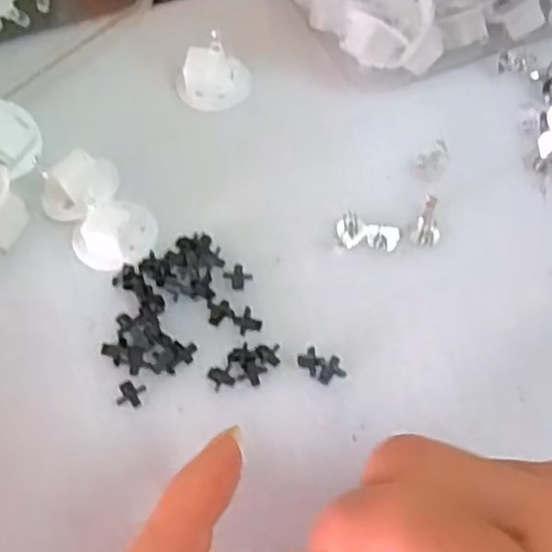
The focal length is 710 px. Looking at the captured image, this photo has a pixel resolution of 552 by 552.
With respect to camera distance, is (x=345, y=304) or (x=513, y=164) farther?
(x=513, y=164)

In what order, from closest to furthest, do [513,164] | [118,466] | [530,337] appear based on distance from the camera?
1. [118,466]
2. [530,337]
3. [513,164]

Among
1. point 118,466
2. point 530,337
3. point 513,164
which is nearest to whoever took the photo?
point 118,466

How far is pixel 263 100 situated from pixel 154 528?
208 mm

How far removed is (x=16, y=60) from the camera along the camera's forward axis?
32.0cm

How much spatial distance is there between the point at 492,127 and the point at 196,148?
0.128 metres

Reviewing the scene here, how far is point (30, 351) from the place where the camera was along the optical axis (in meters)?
0.260

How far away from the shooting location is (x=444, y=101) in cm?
31.5

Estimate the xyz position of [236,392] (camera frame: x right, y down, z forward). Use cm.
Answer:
(-1.4, 4.2, 25.1)

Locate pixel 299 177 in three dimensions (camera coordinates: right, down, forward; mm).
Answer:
(10, -41, 299)

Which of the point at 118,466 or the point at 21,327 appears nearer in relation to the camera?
the point at 118,466

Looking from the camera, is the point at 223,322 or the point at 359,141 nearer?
the point at 223,322

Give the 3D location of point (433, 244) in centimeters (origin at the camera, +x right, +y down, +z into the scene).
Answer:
(6.3, -1.2, 28.0)

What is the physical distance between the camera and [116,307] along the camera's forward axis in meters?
0.266

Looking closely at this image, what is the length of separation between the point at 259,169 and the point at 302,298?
6.5cm

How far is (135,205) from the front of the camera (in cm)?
29.0

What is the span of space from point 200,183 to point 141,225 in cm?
3.2

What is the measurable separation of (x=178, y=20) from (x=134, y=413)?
0.191 meters

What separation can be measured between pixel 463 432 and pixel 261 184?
0.129 m

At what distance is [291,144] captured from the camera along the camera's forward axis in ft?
1.014

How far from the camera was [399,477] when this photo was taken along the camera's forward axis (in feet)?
0.493

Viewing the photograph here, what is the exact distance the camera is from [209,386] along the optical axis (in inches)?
9.93

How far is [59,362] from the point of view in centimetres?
25.7
